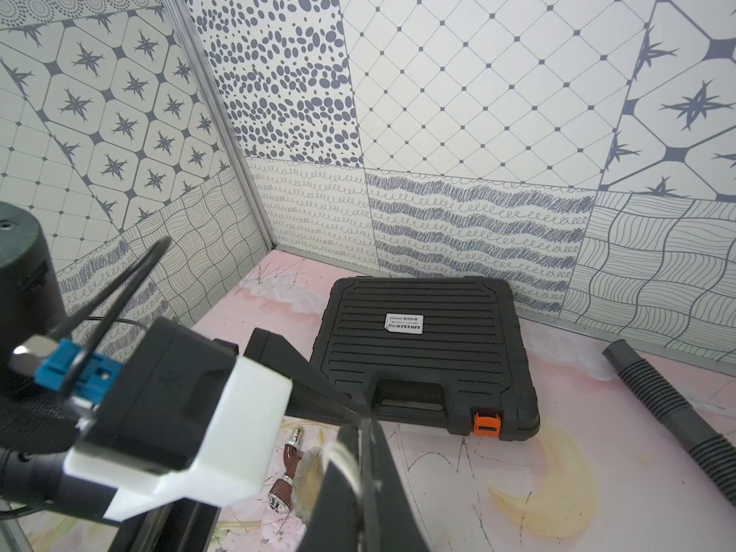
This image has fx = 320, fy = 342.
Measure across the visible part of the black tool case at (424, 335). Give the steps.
Physical size ≈ 26.5 cm
Edges: (424, 424), (425, 279)
Apparent size = sqrt((425 - 424)^2 + (424 - 279)^2) = 145 px
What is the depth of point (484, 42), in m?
0.451
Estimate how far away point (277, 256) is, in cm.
96.2
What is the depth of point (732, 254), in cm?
44.6
